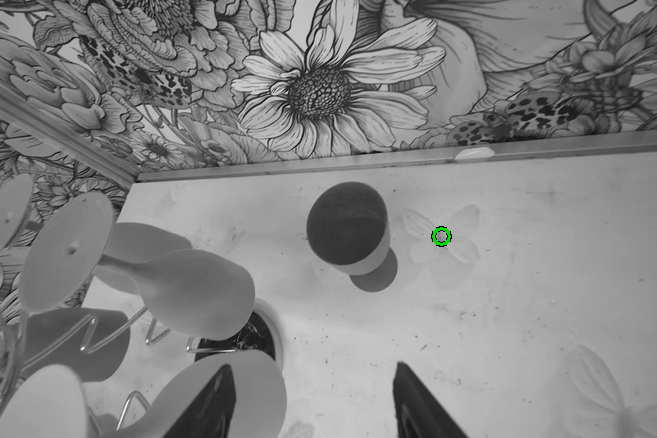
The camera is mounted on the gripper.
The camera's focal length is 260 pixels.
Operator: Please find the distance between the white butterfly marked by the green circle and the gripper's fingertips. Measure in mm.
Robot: Approx. 345 mm
